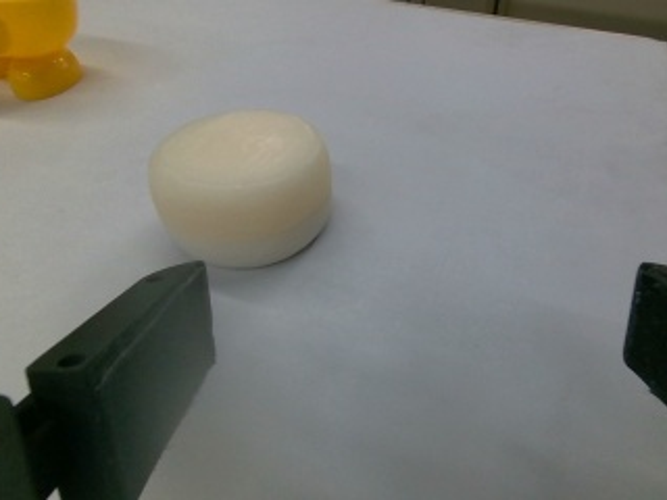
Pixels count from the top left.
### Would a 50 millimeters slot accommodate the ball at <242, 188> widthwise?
No.

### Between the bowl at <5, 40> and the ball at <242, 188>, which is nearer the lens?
The ball.

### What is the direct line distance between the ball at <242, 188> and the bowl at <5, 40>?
Around 20.9 centimeters.

